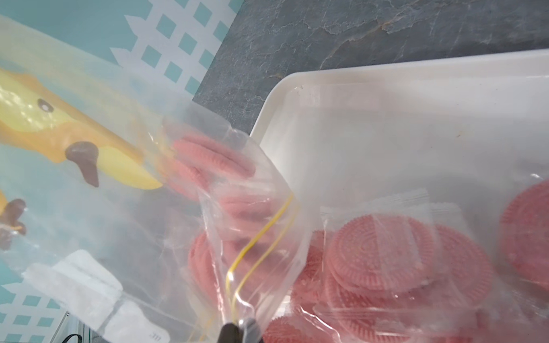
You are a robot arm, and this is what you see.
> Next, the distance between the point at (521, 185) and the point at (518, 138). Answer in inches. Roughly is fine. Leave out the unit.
1
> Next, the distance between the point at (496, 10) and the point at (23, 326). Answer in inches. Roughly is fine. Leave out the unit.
37
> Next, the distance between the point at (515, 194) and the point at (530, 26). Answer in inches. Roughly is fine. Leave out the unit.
4
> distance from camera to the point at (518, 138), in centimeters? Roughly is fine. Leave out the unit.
15
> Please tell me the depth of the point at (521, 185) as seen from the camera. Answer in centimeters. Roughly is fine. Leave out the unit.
15
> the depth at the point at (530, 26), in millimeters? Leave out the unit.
177
